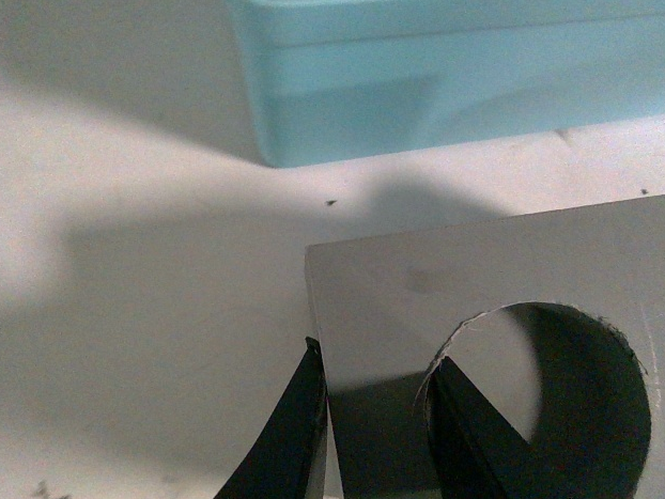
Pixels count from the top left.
(1) Please determine how far apart the spot at x=468, y=274 and pixel x=297, y=458 are. Measure in inches.
Solution: 2.0
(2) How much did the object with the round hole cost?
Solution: Can't tell from the photo
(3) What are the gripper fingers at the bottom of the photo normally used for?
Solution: They are used to grasp and hold objects.
(4) Pixel x=297, y=458 or pixel x=336, y=129: which one is farther away from the camera?
Solution: pixel x=336, y=129
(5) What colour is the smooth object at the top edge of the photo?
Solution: Light blue
(6) How far into the scene is the spot at x=468, y=274, counting from the camera? Measure in inches.
Solution: 3.6
